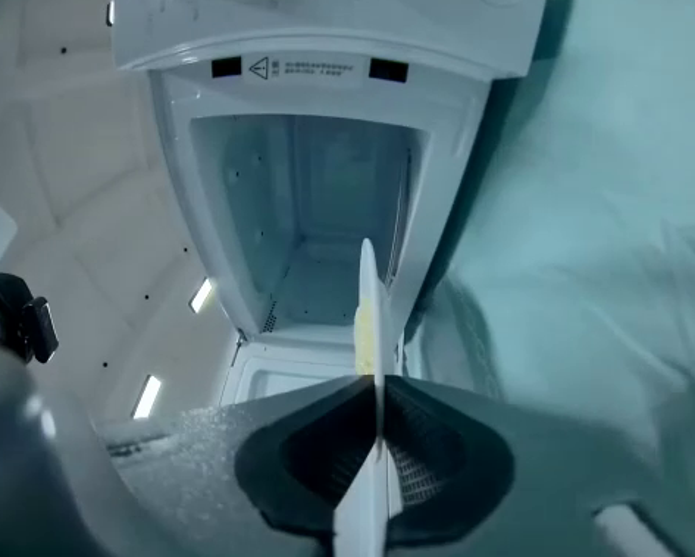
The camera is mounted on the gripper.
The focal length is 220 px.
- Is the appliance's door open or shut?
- The door is open.
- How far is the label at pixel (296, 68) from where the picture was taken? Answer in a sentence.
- The label at pixel (296, 68) lies at roughly 9.3cm from the camera.
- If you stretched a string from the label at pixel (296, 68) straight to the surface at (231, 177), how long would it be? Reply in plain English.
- Straight-line distance, the label at pixel (296, 68) to the surface at (231, 177): 13.0cm.
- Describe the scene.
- A dark gripper holds a thin white object with a yellowish patch, seen edge-on. Beyond it is a white, box-like appliance with an empty-looking compartment and a warning label. A pale teal surface fills the right side, and a light panelled area with bright strips is on the left.
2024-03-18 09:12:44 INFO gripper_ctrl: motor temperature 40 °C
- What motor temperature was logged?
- 40 °C
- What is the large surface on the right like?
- Pale teal and slightly wrinkled
